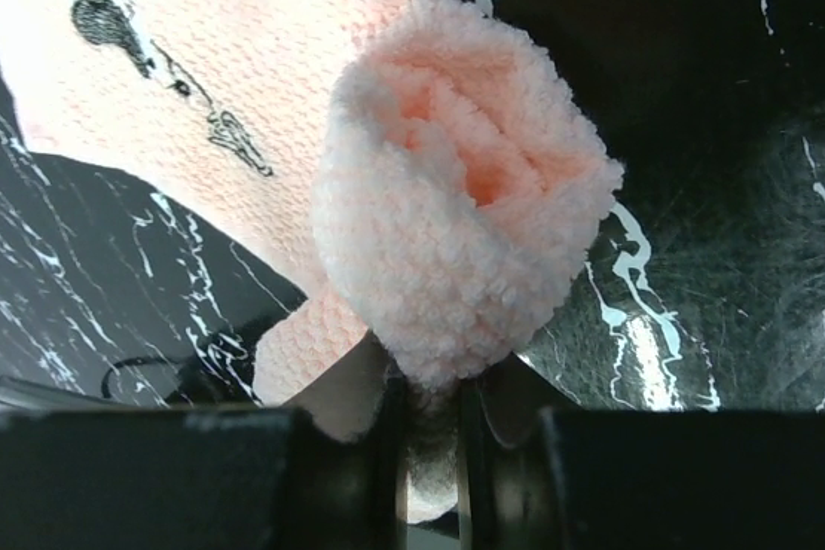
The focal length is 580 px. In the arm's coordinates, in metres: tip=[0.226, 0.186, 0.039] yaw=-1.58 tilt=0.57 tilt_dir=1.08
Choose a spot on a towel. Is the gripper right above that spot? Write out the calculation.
Towel: pixel (366, 130)
Going straight down, the gripper lands at: (485, 246)
Offset right in the picture ≈ -0.005 m
Offset up in the picture ≈ 0.056 m
Picture right, in the arm's axes = (cos(yaw), sin(yaw)) = (cos(-1.58), sin(-1.58)) = (-0.009, -1.000)
Picture up, in the arm's axes = (-sin(yaw), cos(yaw)) = (1.000, -0.009)
Move = offset right · picture right + offset up · picture up = -0.005 · (-0.009, -1.000) + 0.056 · (1.000, -0.009) = (0.056, 0.004) m
Goal = tip + move = (0.226, 0.186) + (0.056, 0.004) = (0.282, 0.190) m
Distance to move = √(0.056² + 0.004²) = 0.056 m
Lined up (within 0.02 m)? 0.056 ≥ 0.02, so no
